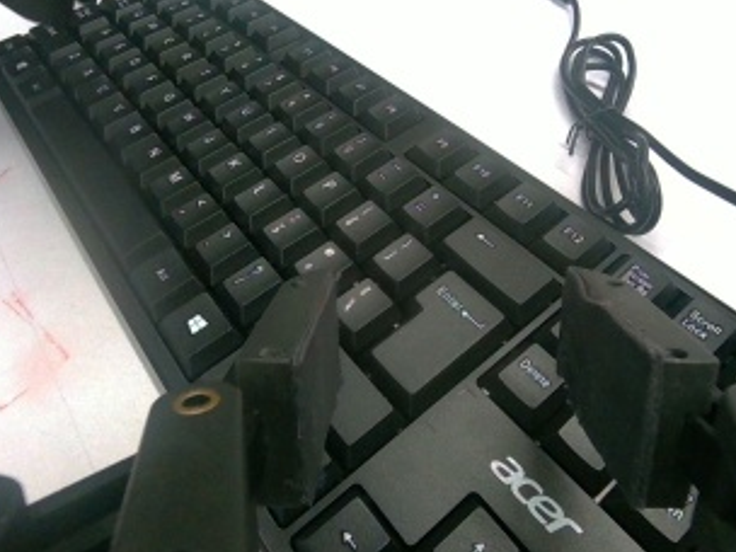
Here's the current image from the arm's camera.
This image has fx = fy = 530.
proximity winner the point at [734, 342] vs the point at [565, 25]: point at [734, 342]
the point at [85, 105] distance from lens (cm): 22.6
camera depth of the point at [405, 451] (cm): 12.3
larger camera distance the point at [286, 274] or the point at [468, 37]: point at [468, 37]
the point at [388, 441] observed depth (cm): 12.7
